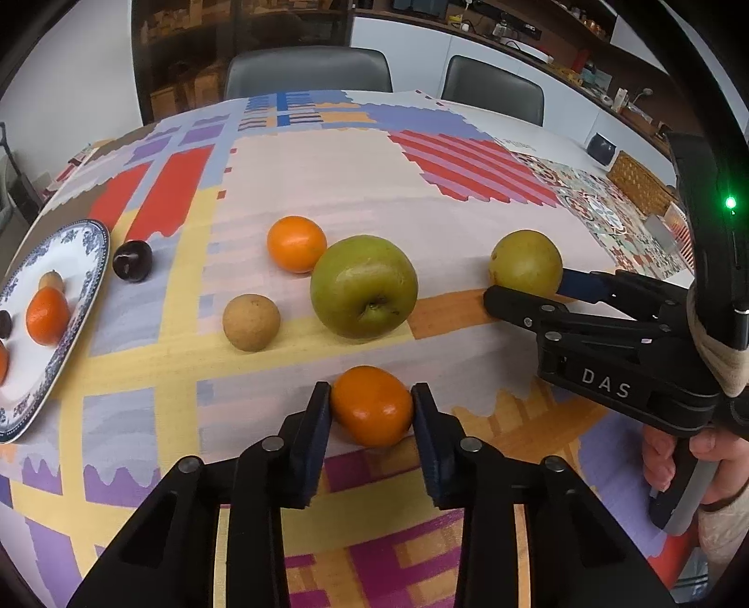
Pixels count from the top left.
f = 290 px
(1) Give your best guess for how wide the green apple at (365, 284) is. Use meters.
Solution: 0.05
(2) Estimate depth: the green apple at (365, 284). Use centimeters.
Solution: 12
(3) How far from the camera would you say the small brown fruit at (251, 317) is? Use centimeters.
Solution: 12
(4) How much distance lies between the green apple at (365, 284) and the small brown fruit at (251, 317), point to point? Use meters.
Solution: 0.05
